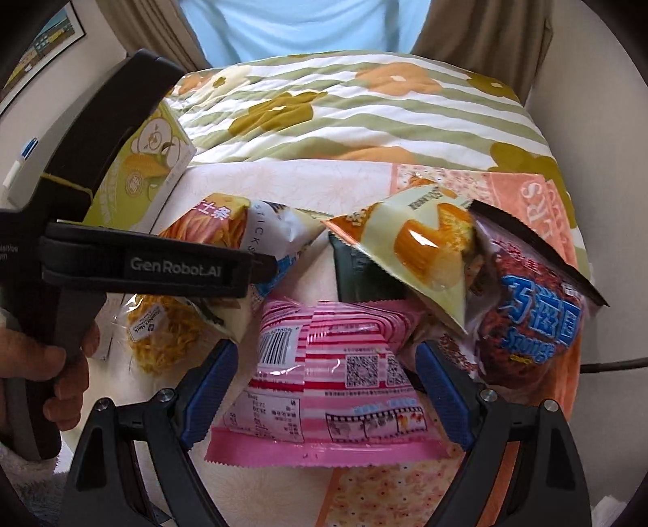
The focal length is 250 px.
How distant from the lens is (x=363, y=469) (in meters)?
0.139

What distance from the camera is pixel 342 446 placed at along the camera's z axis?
0.095 metres

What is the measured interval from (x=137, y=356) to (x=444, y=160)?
2.029ft

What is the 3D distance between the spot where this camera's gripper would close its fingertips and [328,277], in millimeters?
78

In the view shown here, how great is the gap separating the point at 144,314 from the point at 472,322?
25.0 centimetres

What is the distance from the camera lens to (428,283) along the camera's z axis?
0.414 feet

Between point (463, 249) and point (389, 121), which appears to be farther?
point (389, 121)

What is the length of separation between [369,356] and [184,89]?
55.22 inches

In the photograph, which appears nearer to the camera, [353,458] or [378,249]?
[353,458]

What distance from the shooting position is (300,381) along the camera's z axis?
10.3cm

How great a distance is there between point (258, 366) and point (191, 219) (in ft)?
0.305

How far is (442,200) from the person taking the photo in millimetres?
148

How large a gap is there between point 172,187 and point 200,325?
0.202m

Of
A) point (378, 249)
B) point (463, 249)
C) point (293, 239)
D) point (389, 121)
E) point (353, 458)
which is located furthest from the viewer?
point (389, 121)

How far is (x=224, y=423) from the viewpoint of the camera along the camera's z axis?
105 mm

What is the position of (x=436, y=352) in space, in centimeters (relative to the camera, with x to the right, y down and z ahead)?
(4.9, 3.3, 9.8)

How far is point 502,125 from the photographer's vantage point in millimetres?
485

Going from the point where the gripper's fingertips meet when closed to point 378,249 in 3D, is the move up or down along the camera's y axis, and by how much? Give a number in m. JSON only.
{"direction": "up", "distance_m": 0.052}

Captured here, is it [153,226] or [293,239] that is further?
[153,226]

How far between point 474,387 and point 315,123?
0.656m

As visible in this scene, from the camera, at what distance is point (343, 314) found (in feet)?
0.402

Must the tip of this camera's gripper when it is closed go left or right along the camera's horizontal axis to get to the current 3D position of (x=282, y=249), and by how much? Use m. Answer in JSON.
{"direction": "left", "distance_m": 0.029}

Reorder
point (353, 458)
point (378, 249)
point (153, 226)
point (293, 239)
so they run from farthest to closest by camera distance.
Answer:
point (153, 226) > point (293, 239) > point (378, 249) > point (353, 458)

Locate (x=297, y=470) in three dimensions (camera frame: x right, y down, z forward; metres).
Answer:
(-0.021, 0.143, 0.142)

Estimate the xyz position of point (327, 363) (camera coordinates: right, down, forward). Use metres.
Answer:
(0.001, 0.038, 0.106)

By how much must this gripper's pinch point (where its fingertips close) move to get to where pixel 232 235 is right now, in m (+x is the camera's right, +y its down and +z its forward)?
(-0.055, -0.060, 0.007)

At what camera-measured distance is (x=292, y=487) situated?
5.37 inches
